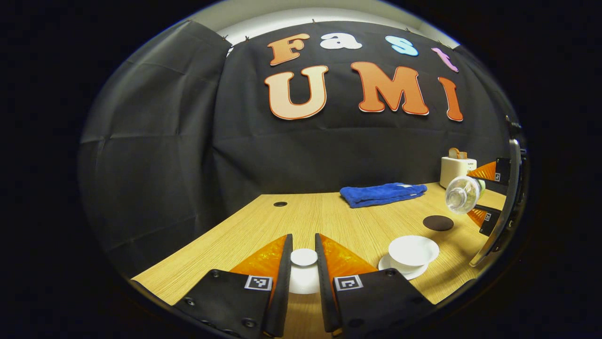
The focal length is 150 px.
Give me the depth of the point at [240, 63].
It's 0.655 m away.

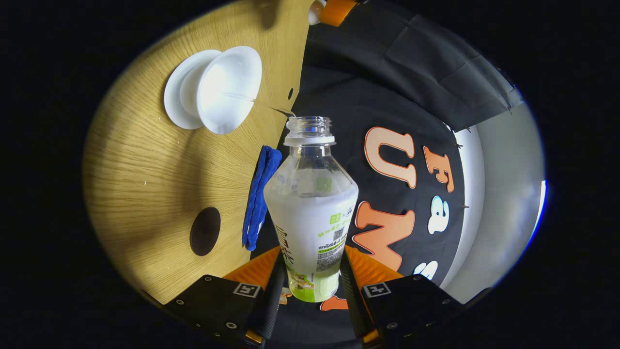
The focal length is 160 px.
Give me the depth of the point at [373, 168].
It's 0.484 m away.

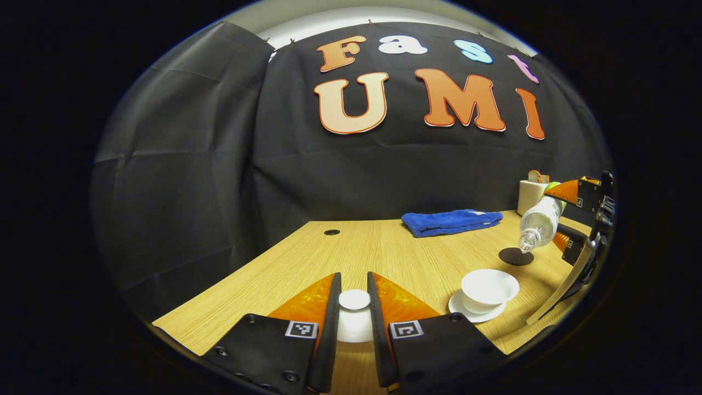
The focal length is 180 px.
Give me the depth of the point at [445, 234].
It's 0.503 m away.

